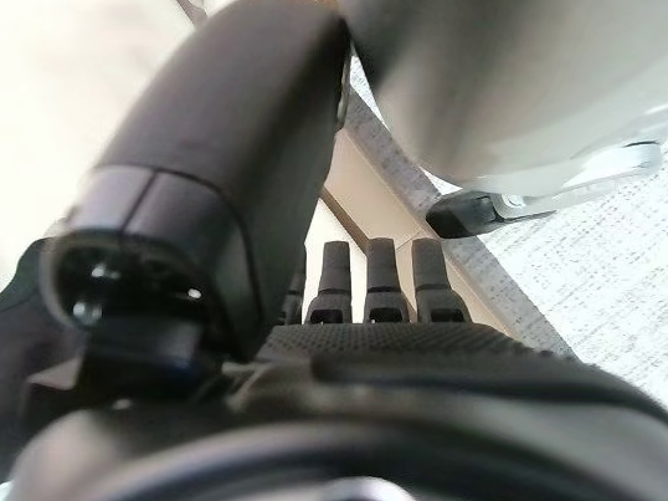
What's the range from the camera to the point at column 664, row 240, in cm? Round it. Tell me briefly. Close to 59cm.
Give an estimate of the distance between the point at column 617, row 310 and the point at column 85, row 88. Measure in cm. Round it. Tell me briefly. It comes to 80cm.
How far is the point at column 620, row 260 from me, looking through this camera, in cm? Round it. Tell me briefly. It's 61cm away.
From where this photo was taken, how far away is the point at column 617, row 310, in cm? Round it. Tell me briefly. The point at column 617, row 310 sits about 62cm away.
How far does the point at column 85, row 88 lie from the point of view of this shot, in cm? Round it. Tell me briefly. About 39cm from the camera.
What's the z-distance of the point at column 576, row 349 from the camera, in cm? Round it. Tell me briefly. 64cm, roughly.
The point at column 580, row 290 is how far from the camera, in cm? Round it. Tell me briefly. About 63cm.
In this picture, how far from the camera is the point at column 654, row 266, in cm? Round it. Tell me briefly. Somewhere near 60cm.
